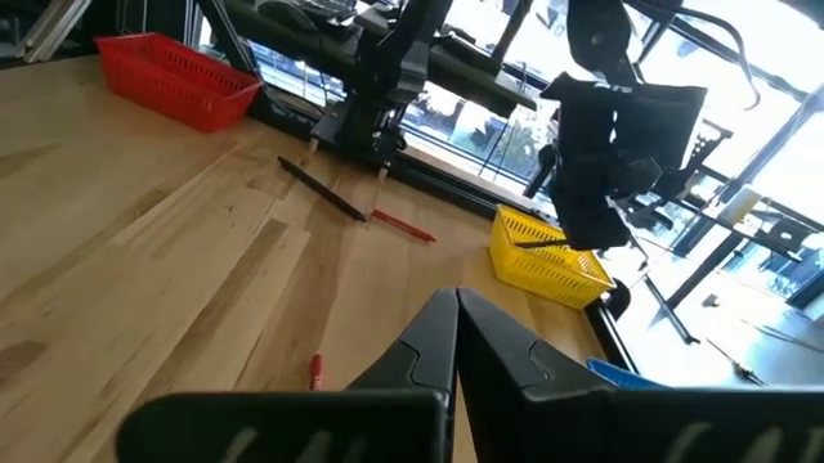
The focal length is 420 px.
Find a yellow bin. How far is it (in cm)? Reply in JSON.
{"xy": [559, 272], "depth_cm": 50.1}
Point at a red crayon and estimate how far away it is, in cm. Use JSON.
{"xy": [316, 365], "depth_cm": 29.5}
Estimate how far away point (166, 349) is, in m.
0.261
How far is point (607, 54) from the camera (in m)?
0.420
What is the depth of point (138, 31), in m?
0.562
